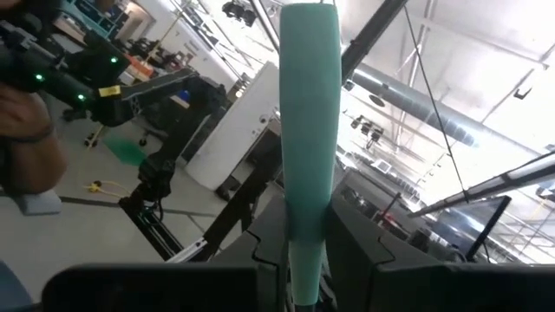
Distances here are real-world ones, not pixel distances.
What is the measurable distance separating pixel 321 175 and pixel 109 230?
2.559m

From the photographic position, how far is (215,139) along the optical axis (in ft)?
15.969

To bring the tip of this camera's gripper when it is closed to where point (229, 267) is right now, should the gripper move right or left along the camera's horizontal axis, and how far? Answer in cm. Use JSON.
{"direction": "left", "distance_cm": 1.7}

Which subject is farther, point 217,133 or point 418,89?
point 217,133

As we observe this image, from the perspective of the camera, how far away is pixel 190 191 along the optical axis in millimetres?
4288

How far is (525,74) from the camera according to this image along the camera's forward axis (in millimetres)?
2545

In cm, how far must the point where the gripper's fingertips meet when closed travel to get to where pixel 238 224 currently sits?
59.8

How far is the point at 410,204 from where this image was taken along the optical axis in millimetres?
4523

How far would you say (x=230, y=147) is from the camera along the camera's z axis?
193.48 inches

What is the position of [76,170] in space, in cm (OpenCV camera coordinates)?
(-191.5, 12.0, 264.9)

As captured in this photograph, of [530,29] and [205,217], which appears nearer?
[530,29]

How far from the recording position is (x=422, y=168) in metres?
4.395

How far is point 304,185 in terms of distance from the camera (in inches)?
3.48

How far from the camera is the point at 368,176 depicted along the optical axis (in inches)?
185.21

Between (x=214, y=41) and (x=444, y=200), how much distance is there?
445.0 cm

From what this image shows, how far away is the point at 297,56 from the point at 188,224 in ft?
11.371

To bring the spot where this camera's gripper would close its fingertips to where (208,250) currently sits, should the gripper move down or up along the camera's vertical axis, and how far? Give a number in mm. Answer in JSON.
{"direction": "down", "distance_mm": 196}

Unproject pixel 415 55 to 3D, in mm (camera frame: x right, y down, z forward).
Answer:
(1630, -1207, 3318)

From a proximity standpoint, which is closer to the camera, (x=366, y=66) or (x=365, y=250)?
(x=365, y=250)

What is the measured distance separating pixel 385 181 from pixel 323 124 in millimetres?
4910

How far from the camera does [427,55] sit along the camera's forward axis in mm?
3206

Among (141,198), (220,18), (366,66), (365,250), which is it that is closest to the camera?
(365,250)

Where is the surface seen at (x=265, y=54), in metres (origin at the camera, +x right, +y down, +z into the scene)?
(-0.220, -1.802, 4.896)

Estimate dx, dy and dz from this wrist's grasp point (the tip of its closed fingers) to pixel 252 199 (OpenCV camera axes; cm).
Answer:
(-6.9, 7.8, 53.7)

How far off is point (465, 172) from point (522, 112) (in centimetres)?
114.7

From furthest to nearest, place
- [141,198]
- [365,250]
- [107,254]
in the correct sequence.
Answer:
[107,254] > [141,198] > [365,250]

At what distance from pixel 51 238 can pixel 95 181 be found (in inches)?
40.34
